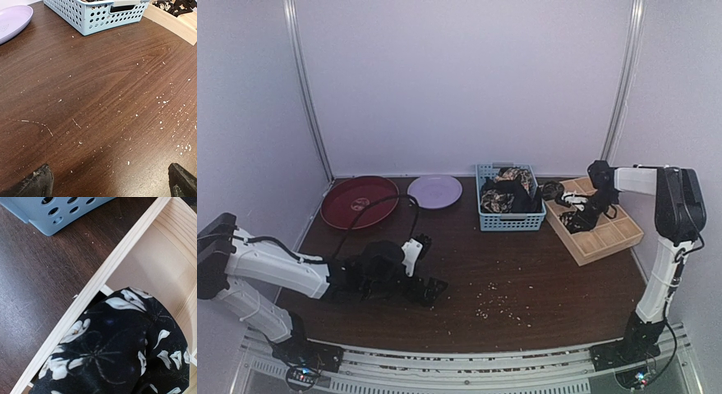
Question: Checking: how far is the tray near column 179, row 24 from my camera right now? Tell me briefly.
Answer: Roughly 331 millimetres from the viewpoint.

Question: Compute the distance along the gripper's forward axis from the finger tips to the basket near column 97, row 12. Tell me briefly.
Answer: Close to 231 millimetres.

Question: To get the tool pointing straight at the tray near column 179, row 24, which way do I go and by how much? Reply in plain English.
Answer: 203 millimetres to the right and 157 millimetres up to line up with the tray near column 179, row 24.

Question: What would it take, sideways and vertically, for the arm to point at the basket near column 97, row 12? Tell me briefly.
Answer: That's 28 millimetres to the left and 152 millimetres up.

